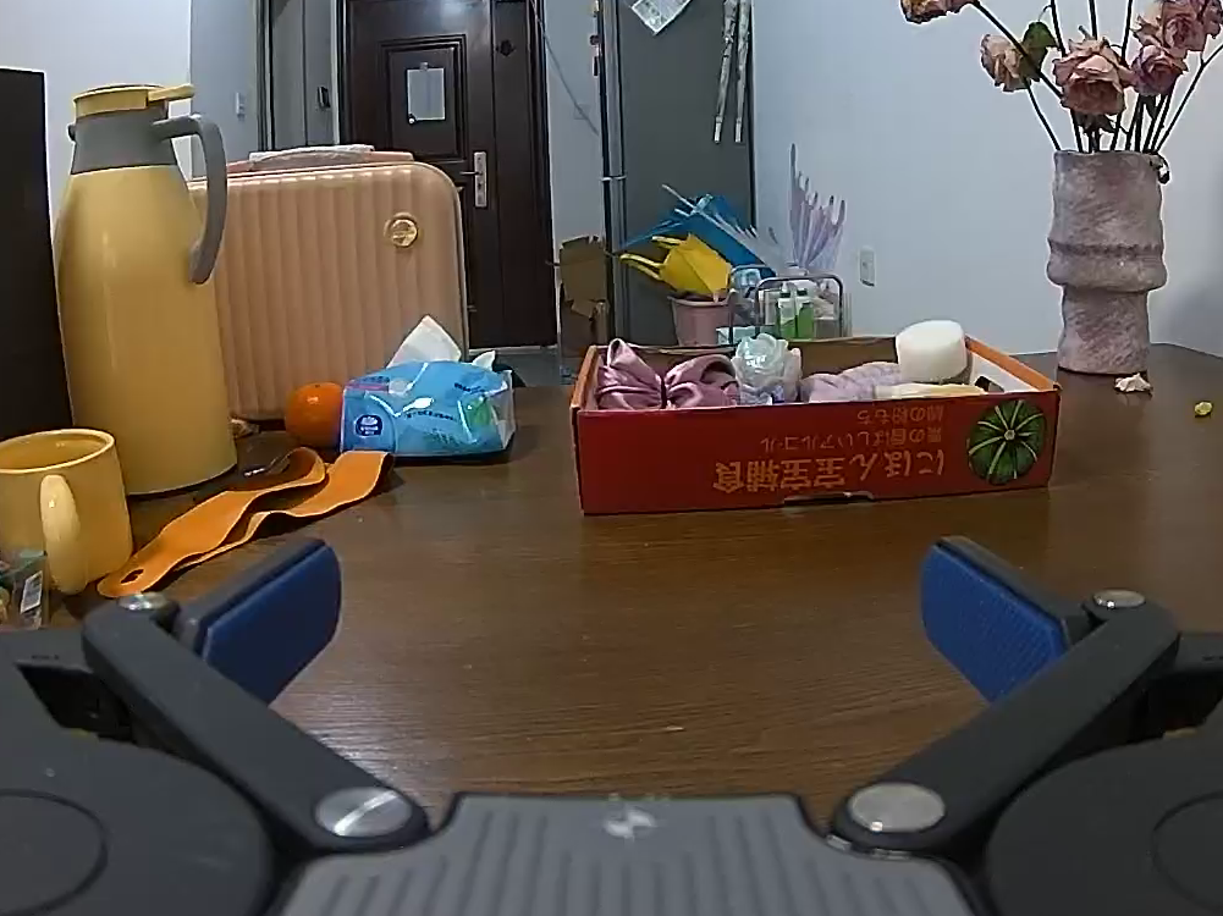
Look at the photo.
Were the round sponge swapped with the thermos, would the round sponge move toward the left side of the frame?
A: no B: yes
B

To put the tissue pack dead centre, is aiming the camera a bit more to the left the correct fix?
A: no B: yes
B

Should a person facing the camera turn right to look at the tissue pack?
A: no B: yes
B

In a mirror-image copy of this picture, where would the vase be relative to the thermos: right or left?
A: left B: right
A

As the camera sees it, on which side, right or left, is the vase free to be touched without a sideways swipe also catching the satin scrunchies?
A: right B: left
A

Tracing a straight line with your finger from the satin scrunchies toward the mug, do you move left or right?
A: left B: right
A

